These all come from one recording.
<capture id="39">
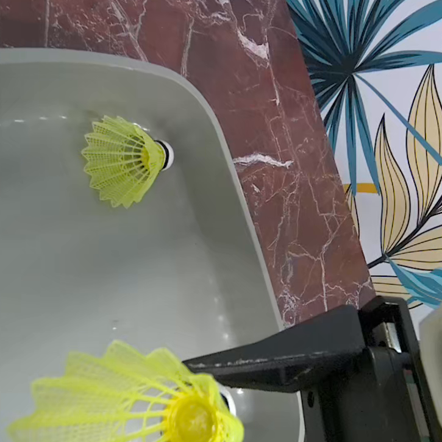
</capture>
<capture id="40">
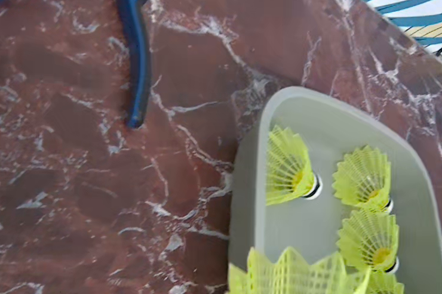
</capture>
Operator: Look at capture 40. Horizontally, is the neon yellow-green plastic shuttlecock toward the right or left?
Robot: right
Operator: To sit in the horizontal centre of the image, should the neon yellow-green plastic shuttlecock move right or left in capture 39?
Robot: right
